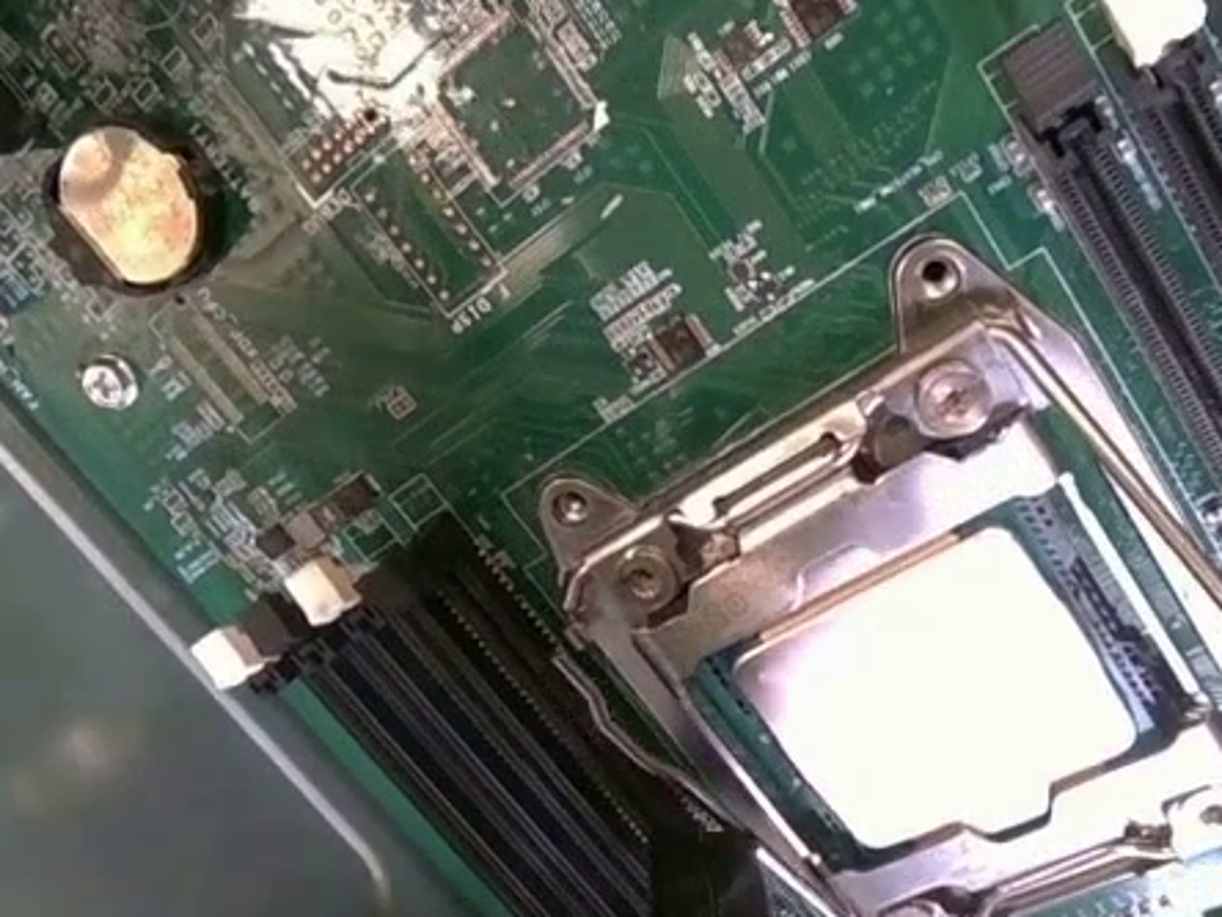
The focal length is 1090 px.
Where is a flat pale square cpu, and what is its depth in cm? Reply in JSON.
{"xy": [945, 678], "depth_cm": 14.2}
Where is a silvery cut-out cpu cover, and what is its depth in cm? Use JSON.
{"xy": [755, 587], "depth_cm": 14.2}
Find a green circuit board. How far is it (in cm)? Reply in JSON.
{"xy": [642, 188], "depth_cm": 13.0}
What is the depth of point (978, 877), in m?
0.157
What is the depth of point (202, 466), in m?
0.160
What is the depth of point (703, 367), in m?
0.138
